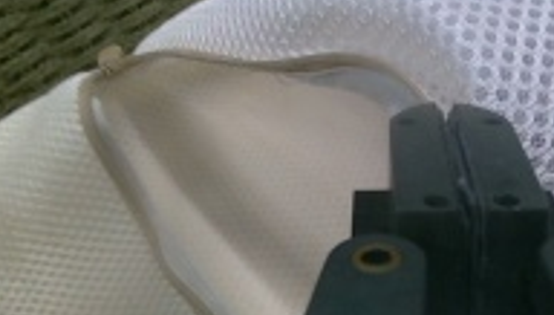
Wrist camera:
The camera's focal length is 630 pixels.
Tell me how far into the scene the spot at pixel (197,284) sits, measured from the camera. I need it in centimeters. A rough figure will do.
~23 centimeters.
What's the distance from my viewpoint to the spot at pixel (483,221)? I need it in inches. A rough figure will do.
~3 inches.
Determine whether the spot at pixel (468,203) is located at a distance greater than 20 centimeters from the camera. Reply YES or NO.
NO.
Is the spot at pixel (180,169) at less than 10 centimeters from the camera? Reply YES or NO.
NO.
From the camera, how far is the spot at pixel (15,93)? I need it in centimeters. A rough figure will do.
~32 centimeters.
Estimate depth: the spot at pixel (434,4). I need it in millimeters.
~157 millimeters.
